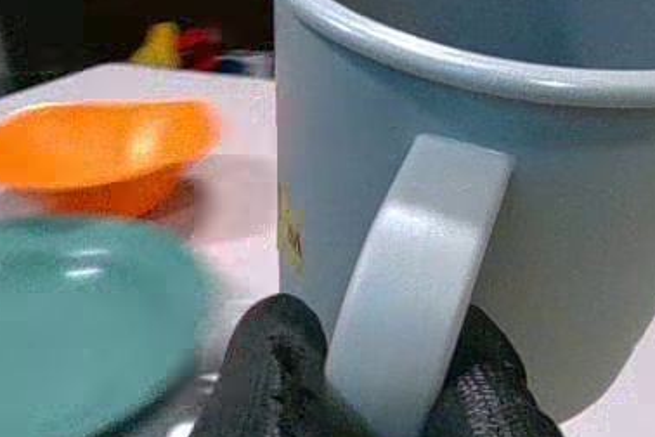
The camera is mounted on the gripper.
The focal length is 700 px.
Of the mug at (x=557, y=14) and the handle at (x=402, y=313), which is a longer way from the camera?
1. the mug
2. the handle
1. the mug
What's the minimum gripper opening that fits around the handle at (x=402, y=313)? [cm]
1.2 cm
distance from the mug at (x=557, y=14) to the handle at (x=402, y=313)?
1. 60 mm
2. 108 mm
2. 108 mm
